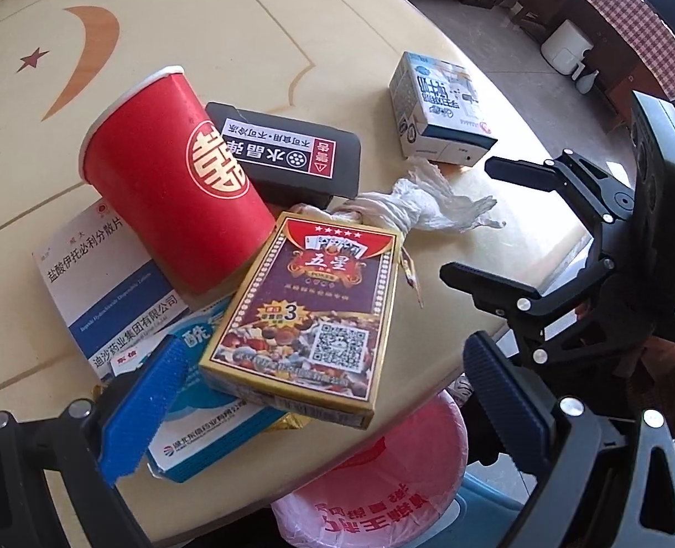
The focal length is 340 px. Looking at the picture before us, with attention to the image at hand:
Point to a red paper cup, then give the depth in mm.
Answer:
[173,181], 117 mm

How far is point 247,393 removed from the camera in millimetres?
110

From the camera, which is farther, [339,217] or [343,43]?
[343,43]

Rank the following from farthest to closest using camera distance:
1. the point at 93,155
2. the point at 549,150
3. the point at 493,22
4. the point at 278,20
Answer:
the point at 493,22 > the point at 549,150 > the point at 278,20 > the point at 93,155

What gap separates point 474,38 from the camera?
1240 millimetres

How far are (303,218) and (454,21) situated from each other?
1.71 m

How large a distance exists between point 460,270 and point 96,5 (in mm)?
437

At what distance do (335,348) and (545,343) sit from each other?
0.10 m

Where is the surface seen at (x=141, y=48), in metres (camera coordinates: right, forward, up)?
(-0.170, 0.209, 0.191)

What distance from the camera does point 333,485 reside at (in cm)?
49.4

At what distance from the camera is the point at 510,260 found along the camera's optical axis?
0.24 meters

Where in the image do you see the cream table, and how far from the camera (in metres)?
(273, 15), 0.261 metres

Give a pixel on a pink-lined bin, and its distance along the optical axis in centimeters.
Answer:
(378, 485), 47.9 centimeters

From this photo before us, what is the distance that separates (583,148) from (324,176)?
5.469 ft

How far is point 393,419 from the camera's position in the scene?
188mm

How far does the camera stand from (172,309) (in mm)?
148

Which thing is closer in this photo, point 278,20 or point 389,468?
point 278,20

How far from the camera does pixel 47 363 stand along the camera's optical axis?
13.5 cm

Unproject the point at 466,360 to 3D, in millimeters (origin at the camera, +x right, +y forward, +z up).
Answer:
(45, 110, -31)

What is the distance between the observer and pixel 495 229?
249mm

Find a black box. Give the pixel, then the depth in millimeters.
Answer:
(295, 158), 185 millimeters
